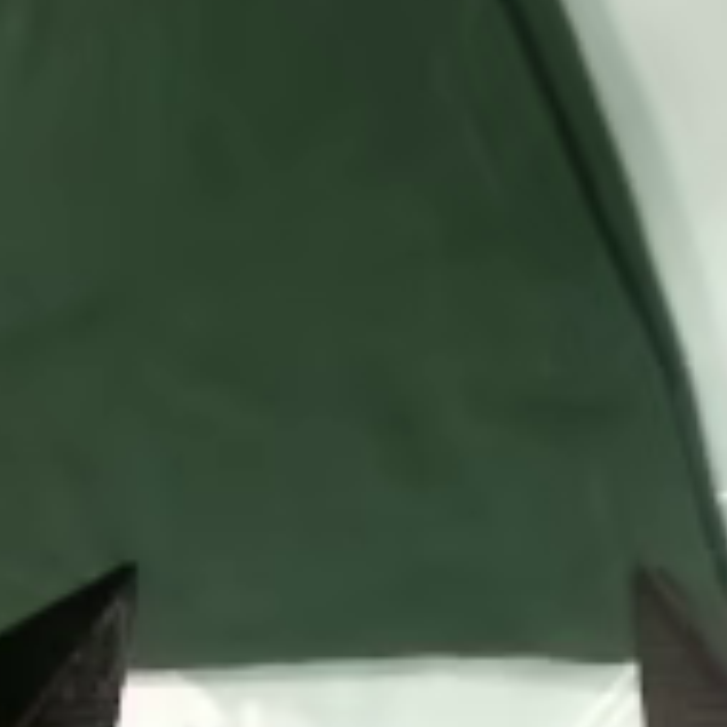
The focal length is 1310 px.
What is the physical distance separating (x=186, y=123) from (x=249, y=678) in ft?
0.453

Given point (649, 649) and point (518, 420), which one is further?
point (518, 420)

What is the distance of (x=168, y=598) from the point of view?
1.098ft

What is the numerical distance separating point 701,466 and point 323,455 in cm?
8.7

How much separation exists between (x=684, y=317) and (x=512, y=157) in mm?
44

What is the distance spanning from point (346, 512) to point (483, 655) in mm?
44

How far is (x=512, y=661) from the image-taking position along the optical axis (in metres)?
0.286

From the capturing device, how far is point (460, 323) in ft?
0.875

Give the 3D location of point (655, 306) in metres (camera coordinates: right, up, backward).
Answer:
(0.054, 0.011, -0.243)

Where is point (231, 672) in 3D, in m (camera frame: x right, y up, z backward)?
(-0.033, -0.078, -0.332)

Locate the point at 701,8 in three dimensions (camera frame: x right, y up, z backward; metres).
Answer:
(0.057, 0.060, -0.222)

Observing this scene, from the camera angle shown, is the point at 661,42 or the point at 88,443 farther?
the point at 88,443

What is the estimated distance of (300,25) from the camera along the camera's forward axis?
0.266 m

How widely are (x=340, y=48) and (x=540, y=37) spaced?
0.145 feet

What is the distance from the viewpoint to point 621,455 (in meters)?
0.255

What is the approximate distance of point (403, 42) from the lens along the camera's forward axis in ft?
0.835

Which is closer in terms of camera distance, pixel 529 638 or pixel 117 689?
pixel 117 689

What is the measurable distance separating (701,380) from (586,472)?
3.1cm

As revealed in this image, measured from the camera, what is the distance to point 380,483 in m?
0.289

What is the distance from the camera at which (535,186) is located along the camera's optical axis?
24.9 centimetres

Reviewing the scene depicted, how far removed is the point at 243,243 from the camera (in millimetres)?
290
